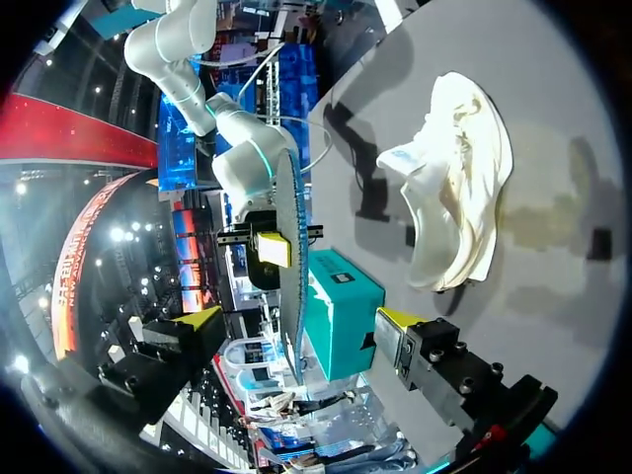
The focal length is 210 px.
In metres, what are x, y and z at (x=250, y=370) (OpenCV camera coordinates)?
(-1.507, 3.407, 4.367)

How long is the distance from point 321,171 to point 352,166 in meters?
0.285

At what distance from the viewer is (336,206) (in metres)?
0.730

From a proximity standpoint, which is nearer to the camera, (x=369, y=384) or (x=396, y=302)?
(x=396, y=302)

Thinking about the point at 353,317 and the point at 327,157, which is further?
the point at 327,157

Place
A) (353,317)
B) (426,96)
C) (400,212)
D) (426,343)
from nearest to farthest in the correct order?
(426,343) < (426,96) < (400,212) < (353,317)

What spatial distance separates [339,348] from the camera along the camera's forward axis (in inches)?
18.72

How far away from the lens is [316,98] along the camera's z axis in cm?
216.4

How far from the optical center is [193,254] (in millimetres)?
5357

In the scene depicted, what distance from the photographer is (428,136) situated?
0.631 ft

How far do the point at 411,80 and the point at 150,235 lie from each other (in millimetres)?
5976

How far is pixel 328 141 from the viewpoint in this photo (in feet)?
2.384

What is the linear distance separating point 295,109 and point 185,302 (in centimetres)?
617.4

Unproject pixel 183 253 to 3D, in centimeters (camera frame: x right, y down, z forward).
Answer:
(-366.5, 48.3, 526.3)

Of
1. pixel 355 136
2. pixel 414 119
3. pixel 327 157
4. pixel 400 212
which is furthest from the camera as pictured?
pixel 327 157

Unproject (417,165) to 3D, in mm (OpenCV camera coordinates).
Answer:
(97, -64, 163)

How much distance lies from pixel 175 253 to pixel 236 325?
296.0 centimetres

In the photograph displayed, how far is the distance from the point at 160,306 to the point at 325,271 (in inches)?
237.75

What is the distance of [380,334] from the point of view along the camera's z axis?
9.9 cm

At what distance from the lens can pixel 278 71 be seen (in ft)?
6.516

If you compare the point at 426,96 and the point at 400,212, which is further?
the point at 400,212

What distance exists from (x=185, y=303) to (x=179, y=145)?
17.303 ft

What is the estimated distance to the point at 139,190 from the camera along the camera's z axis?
375.3 centimetres
